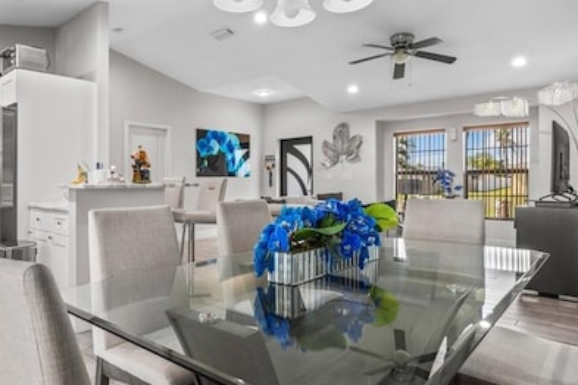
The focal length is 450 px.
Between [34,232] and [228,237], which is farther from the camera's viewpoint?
[34,232]

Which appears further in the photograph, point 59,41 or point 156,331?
point 59,41

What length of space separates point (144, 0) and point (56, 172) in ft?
6.33

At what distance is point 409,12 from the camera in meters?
5.07

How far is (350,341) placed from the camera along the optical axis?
44.4 inches

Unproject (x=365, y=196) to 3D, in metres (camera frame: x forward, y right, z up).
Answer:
(8.61, 1.37, -0.07)

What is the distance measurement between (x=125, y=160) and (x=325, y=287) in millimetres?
5783

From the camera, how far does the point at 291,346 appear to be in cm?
109

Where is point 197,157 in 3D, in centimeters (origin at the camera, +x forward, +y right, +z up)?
(799, -165, 62)

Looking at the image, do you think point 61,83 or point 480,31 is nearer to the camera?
point 61,83

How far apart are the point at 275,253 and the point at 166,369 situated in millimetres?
535

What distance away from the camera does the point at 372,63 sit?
655 centimetres

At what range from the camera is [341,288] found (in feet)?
5.39

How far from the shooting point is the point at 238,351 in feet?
3.41

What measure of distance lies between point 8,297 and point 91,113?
4.20m

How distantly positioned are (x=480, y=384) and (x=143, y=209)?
4.66ft

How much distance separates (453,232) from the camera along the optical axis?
294 cm

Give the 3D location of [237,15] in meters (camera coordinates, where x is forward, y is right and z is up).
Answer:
(5.11, -0.60, 2.00)

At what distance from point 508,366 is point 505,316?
243 cm

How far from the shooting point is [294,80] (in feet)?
23.6

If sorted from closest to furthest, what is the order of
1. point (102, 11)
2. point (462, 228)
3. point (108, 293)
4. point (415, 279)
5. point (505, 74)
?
1. point (108, 293)
2. point (415, 279)
3. point (462, 228)
4. point (102, 11)
5. point (505, 74)

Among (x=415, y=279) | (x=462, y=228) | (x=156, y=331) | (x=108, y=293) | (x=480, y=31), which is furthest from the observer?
(x=480, y=31)

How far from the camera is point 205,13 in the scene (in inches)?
203
